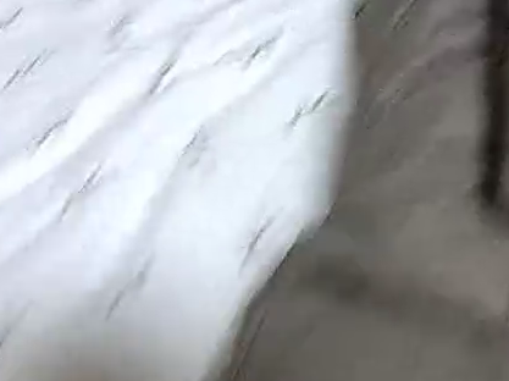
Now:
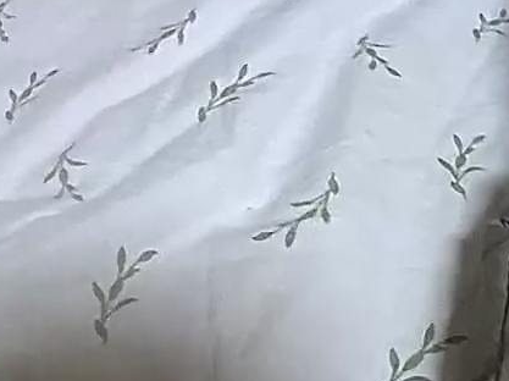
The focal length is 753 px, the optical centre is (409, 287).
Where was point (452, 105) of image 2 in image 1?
[258, 193]
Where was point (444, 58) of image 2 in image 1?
[261, 153]
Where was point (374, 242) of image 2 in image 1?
[176, 313]
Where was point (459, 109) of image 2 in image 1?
[263, 196]
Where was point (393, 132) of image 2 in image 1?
[206, 220]
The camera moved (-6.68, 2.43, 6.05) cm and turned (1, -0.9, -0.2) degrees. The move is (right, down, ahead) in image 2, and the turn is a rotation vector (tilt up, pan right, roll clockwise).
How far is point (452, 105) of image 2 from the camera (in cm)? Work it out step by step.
Same point in image 1: (258, 193)
Lens distortion: small
Corrected for the turn = (258, 193) rotated by (-1, 0.9, 0.2) degrees = (271, 206)
Shift in x = 271 - 452 = -181 px
Pixels from centre = 271 - 409 = -138 px
Depth = (focal length * move right - pixels from centre * move ahead) / shift = (753 * (-6.68) - (-138) * 6.05) / (-181) = (-5030.04 - (-834.9)) / (-181) = -4195.14 / (-181) = 23.2 cm
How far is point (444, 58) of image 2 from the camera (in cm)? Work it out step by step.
Same point in image 1: (261, 153)
Lens distortion: too large to triangulate
Depth by eye ~ 24.0 cm
